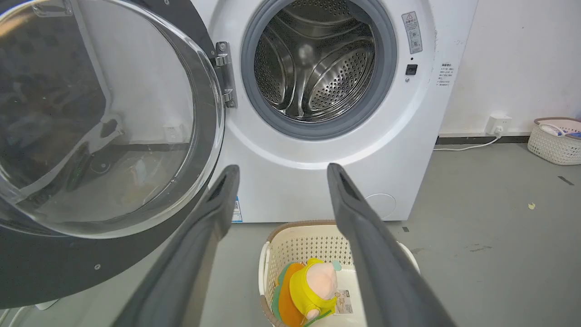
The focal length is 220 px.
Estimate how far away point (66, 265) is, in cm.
26.4
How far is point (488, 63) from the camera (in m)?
0.937
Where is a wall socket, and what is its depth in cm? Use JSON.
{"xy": [499, 121], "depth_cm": 103.9}
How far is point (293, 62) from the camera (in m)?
0.820
